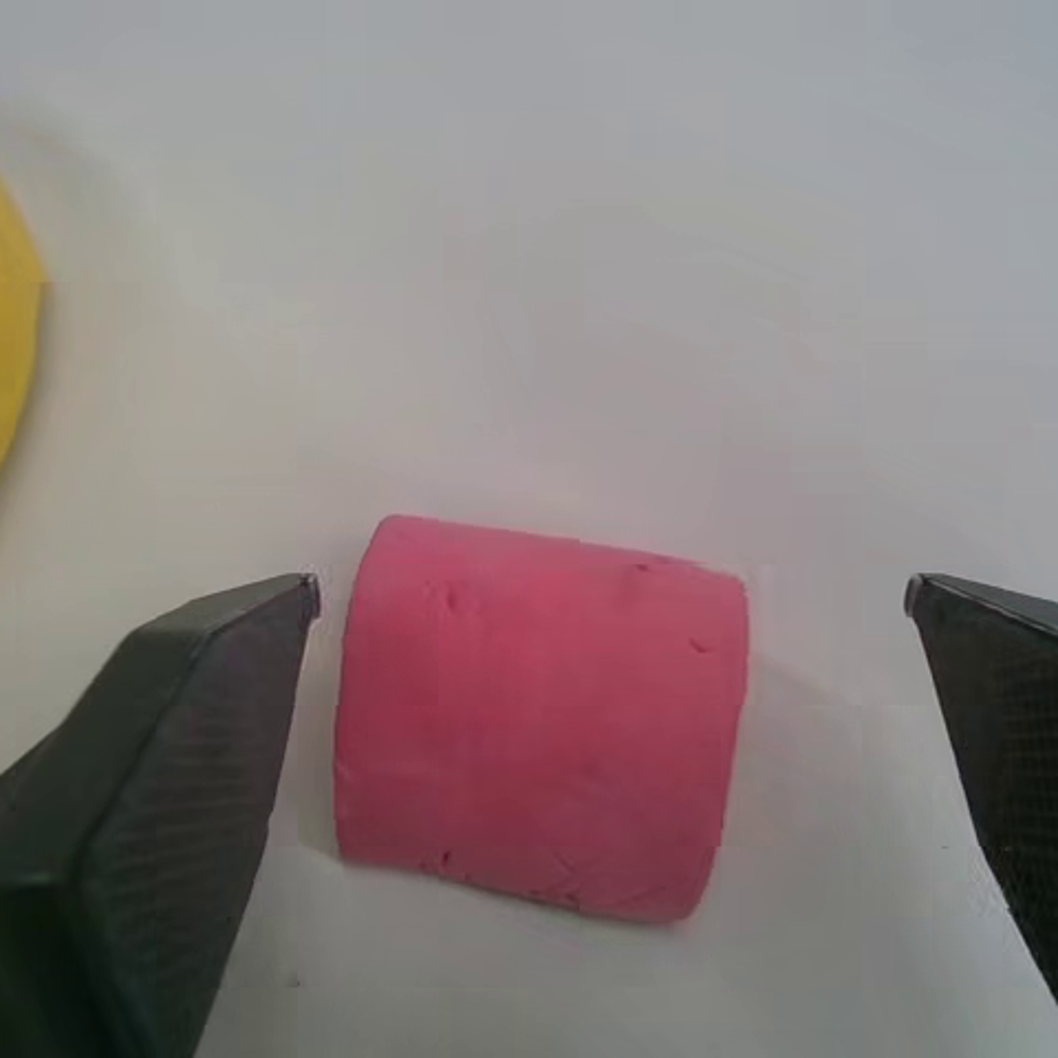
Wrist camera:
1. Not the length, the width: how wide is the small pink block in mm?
44 mm
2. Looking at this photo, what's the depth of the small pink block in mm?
94 mm
